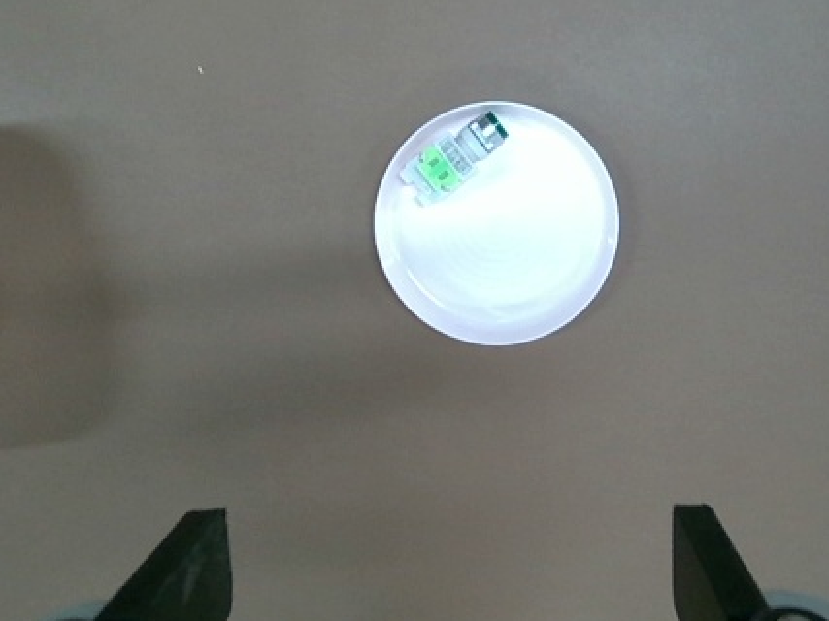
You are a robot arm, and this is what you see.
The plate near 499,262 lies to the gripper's right.
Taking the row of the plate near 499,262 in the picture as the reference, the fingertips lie below it.
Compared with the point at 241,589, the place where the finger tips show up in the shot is higher.
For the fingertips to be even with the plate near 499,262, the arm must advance 42.4 centimetres.
